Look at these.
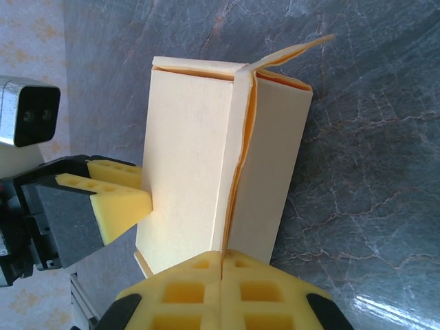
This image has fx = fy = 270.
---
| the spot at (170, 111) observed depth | 16.4 centimetres. |
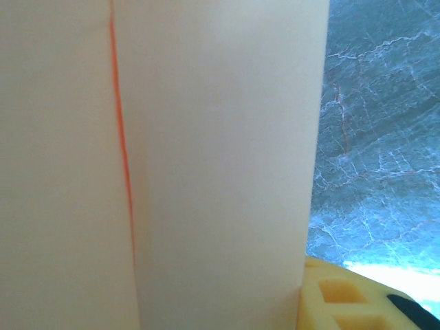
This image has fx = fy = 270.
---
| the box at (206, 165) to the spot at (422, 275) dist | 16.4 centimetres. |
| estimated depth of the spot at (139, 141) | 5.0 centimetres. |
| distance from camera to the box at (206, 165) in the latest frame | 5.2 centimetres. |
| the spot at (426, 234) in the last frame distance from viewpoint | 14.5 centimetres. |
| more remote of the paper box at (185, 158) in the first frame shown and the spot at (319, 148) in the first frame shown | The paper box at (185, 158) in the first frame shown. |
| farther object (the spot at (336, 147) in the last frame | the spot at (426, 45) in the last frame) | The spot at (336, 147) in the last frame. |
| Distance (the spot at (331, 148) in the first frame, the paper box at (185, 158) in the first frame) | 7.7 centimetres. |
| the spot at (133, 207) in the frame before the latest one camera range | 17.6 centimetres. |
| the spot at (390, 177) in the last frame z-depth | 15.2 centimetres. |
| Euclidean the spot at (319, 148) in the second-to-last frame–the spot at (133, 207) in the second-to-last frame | 12.0 centimetres. |
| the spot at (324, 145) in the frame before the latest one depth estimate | 13.2 centimetres. |
